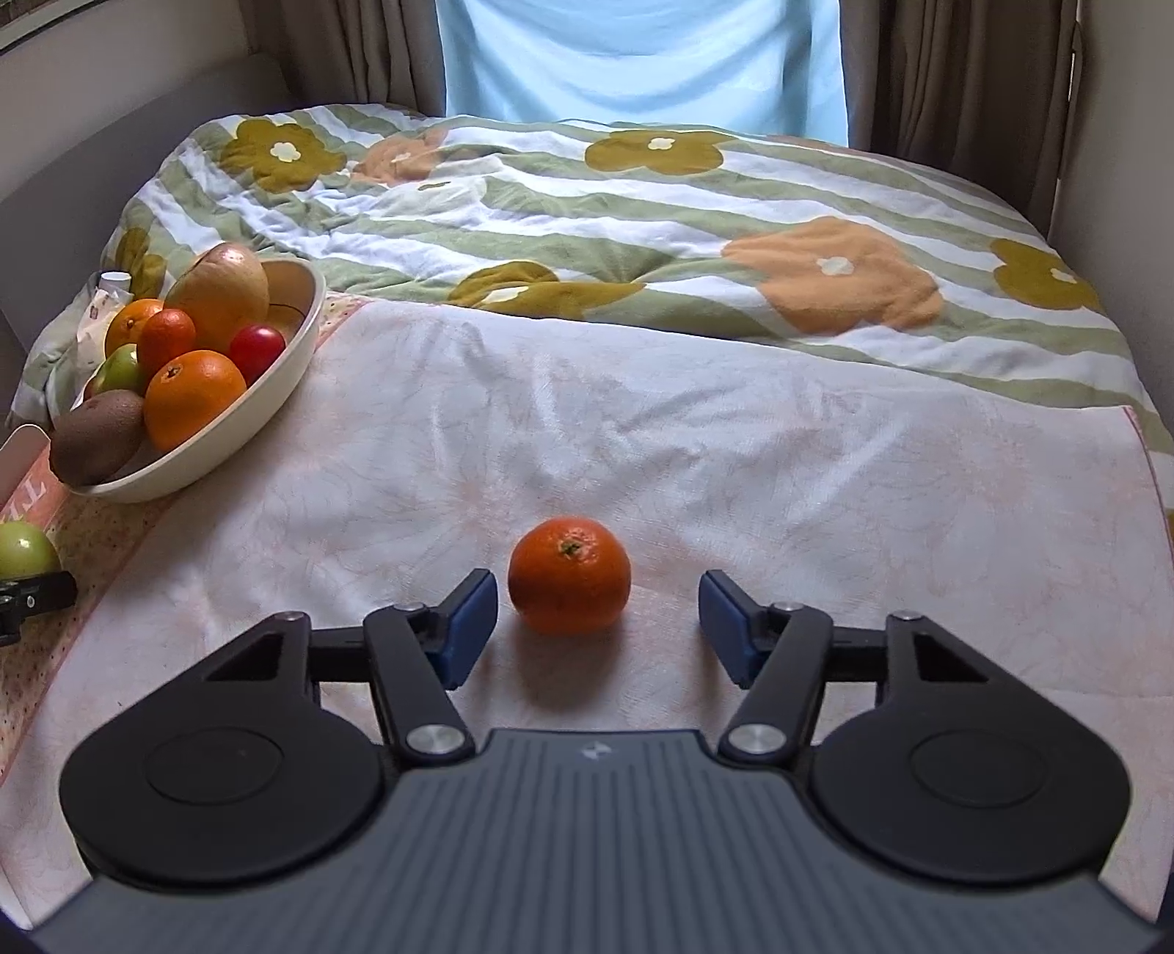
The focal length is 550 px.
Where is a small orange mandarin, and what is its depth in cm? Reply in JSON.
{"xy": [569, 573], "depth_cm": 14.0}
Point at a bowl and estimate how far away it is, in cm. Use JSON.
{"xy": [290, 366], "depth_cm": 23.1}
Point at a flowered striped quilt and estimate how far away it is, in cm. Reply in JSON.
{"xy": [660, 219], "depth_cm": 73.2}
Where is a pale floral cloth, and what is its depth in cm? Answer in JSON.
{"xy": [734, 456], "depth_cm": 20.4}
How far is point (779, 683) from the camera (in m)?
0.070
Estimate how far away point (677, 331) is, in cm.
55.6
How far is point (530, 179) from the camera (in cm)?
86.3
